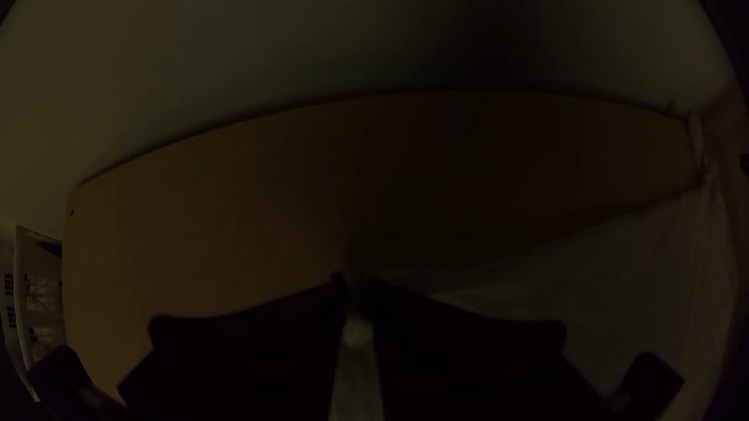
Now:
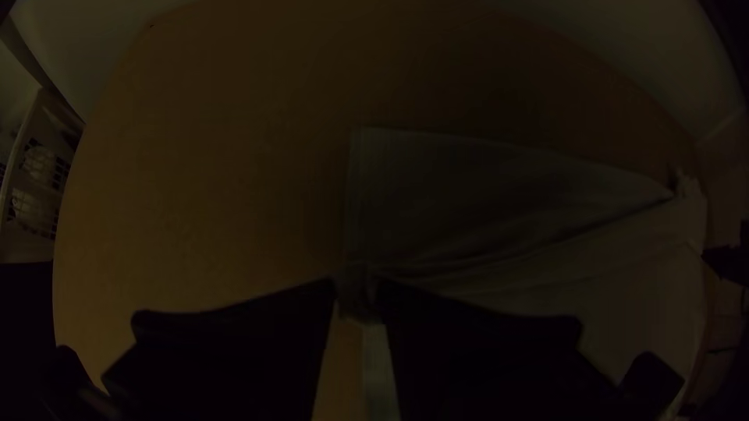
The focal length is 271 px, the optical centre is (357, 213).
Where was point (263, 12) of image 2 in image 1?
[160, 223]
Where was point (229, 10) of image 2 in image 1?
[128, 207]
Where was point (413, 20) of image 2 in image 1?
[381, 210]
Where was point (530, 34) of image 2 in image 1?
[575, 129]
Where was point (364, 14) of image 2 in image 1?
[293, 217]
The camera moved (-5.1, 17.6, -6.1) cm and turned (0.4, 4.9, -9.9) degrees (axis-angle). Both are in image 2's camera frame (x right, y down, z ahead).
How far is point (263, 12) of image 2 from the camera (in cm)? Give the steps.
Same point in image 1: (160, 223)
Lens distortion: too large to triangulate
Depth ≈ 19.3 cm
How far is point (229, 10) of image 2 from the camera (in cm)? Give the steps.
Same point in image 1: (128, 207)
Lens distortion: too large to triangulate
Depth ≈ 19.6 cm
